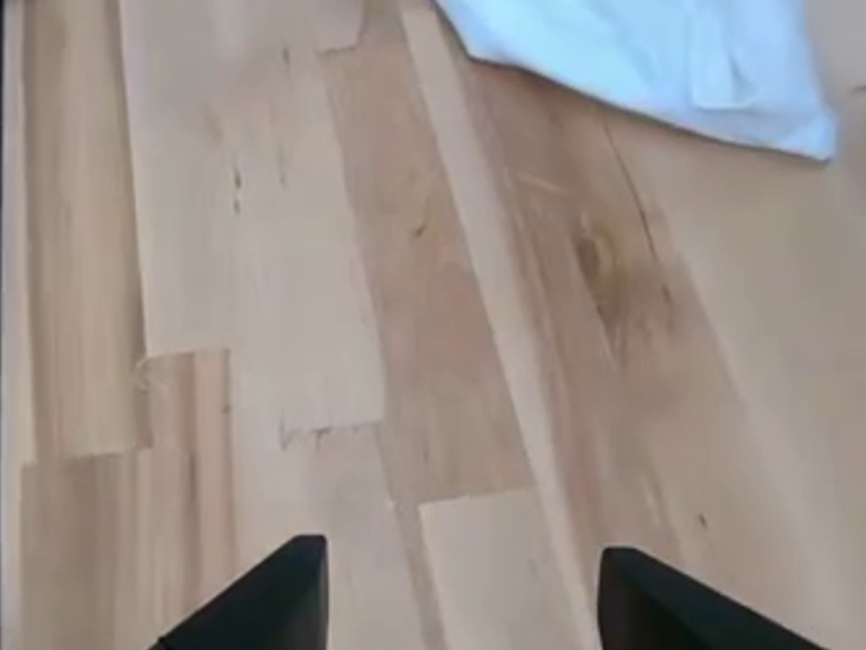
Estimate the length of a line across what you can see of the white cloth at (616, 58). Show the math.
Real size: about 14.9 cm
Edge pixels: (481, 58), (809, 58)
Apparent size = 809 - 481 = 328 px
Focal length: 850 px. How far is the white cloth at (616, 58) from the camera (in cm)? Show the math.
Depth = focal length * real size / apparent size = 850 * 14.9 / 328 = 38.6 cm
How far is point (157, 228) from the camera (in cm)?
34.1
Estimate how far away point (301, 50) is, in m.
0.390
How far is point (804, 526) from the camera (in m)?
0.300
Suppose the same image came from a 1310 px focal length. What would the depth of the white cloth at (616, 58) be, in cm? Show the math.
Depth = focal length * real size / apparent size = 1310 * 14.9 / 328 = 59.5 cm
